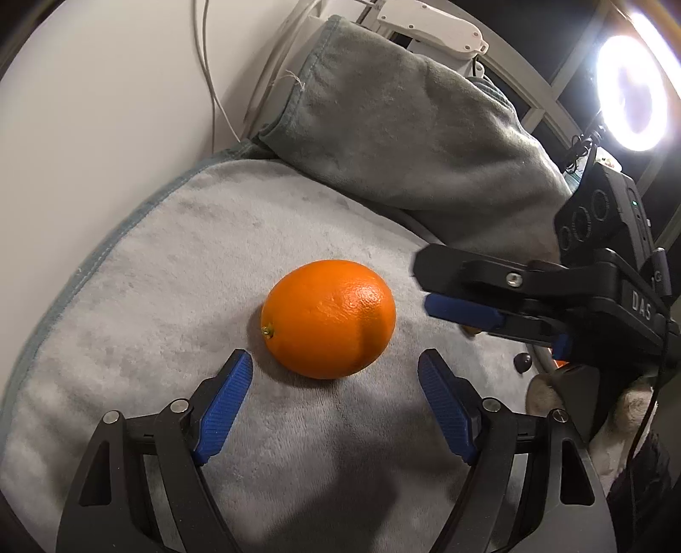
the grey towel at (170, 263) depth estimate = 14 centimetres
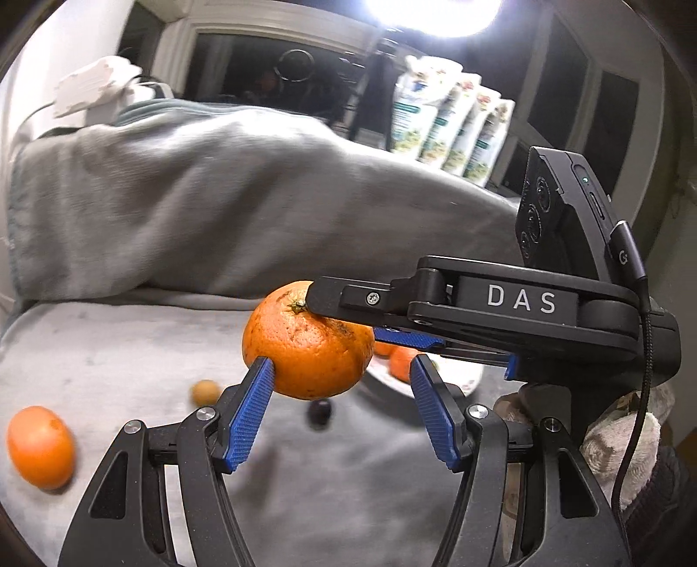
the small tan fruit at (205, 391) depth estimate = 19 centimetres
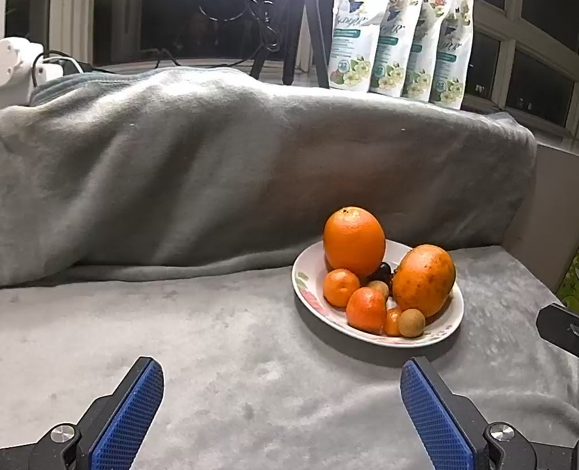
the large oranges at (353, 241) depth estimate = 34 centimetres
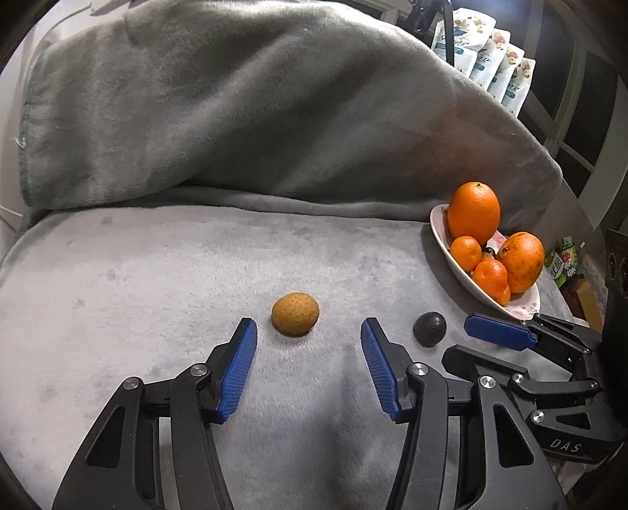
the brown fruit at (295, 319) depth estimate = 13 centimetres
